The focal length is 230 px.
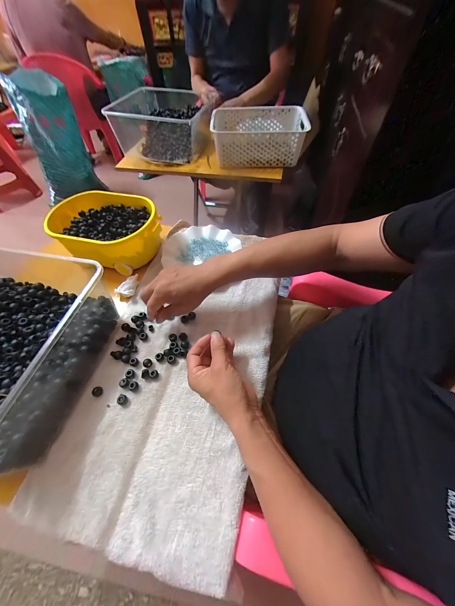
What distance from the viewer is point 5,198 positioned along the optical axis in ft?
5.284

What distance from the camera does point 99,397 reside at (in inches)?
15.03

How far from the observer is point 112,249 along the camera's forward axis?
0.460 metres

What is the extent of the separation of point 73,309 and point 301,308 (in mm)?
430

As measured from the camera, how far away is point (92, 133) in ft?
6.189

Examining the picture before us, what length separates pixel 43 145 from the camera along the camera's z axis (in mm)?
1206

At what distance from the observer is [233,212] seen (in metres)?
1.167

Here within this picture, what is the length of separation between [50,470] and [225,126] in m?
1.077

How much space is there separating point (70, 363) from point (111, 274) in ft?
0.785

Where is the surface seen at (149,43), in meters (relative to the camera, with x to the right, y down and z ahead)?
(-0.456, -1.515, 1.339)

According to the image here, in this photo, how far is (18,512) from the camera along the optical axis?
11.89 inches

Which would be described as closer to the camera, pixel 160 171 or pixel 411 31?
pixel 411 31

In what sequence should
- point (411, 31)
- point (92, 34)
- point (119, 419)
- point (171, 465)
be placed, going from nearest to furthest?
point (171, 465) < point (119, 419) < point (411, 31) < point (92, 34)

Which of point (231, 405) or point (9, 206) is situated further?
point (9, 206)

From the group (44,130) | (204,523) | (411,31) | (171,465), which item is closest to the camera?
(204,523)

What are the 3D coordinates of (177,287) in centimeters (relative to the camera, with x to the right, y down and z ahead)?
(-8.1, -2.5, 37.0)

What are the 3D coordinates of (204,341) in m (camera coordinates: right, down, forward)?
(-0.036, 0.061, 0.365)

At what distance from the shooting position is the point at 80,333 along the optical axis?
0.380 meters

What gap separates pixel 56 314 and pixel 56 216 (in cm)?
27.1

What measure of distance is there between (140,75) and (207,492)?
1975 mm

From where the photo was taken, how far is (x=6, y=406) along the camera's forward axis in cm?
25.0

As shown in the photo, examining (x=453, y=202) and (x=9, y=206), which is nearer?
(x=453, y=202)

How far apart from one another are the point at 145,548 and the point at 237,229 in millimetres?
1182
